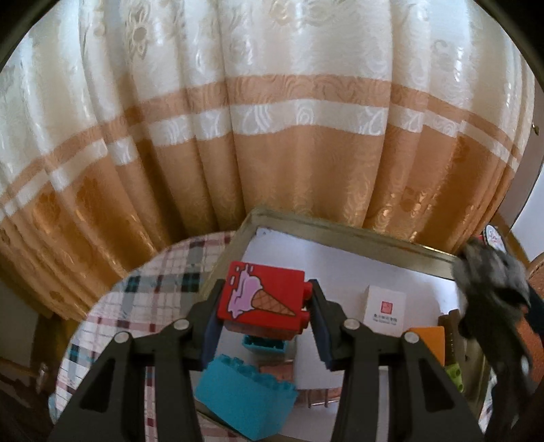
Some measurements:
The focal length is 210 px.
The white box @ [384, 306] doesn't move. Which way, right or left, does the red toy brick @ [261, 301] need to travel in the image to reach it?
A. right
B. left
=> A.
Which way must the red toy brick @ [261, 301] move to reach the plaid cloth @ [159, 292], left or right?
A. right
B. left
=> B.
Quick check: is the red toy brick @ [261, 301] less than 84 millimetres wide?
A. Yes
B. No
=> A.
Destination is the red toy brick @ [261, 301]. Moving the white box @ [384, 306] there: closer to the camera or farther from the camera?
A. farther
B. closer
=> B.
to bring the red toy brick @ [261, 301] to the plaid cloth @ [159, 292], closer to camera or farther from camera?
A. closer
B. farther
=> B.
